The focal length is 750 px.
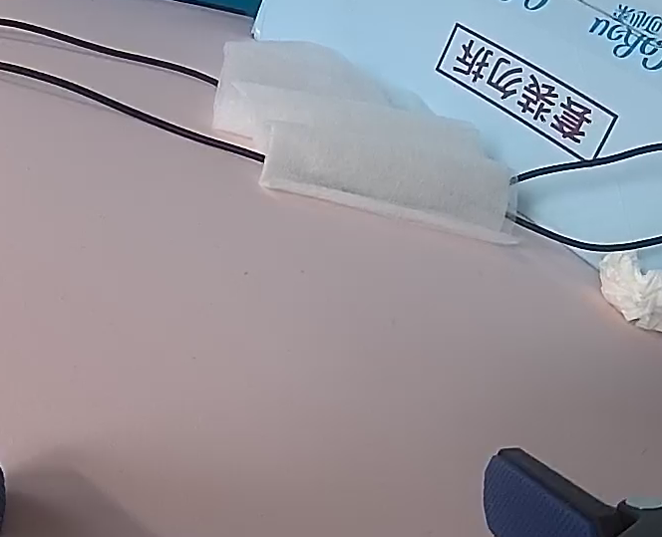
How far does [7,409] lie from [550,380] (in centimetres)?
19.5

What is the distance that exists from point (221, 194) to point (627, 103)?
0.778 ft

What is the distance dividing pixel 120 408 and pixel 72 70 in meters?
0.239

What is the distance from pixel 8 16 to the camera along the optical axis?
0.391m

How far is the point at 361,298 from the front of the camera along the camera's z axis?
26.6 cm

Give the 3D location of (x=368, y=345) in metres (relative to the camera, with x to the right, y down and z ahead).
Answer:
(0.012, 0.025, 0.241)

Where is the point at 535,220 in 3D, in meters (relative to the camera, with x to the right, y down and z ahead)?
(0.120, -0.028, 0.425)

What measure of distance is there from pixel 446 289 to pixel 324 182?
73mm

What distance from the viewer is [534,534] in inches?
4.60

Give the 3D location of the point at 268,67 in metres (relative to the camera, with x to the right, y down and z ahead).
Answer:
(-0.032, -0.109, 0.395)

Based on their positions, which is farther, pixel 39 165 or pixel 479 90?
pixel 479 90

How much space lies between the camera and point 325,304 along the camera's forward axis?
0.253 m

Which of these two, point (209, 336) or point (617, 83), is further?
point (617, 83)

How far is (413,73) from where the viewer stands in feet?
1.541

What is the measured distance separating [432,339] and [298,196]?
95 mm

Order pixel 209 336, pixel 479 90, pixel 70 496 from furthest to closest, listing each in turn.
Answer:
1. pixel 479 90
2. pixel 209 336
3. pixel 70 496

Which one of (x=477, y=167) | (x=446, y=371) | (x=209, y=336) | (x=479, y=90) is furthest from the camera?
(x=479, y=90)

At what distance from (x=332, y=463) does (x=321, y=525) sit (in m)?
0.022

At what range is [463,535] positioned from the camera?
181 millimetres

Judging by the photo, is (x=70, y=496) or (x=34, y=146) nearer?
(x=70, y=496)

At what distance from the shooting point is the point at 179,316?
212 mm

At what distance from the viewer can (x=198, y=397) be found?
18.7 cm

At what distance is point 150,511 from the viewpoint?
0.148 metres
